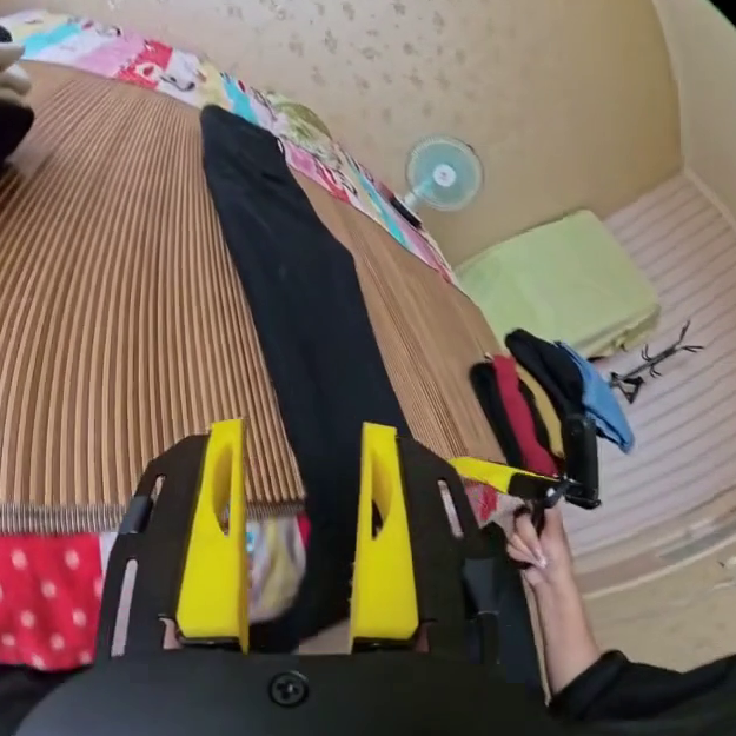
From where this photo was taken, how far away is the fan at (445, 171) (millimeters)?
1545

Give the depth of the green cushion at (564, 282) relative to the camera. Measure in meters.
2.374

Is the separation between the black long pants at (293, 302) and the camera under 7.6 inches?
no

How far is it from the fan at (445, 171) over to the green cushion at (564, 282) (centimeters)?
141.5

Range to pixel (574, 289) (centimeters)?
233.0

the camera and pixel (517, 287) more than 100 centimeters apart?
yes

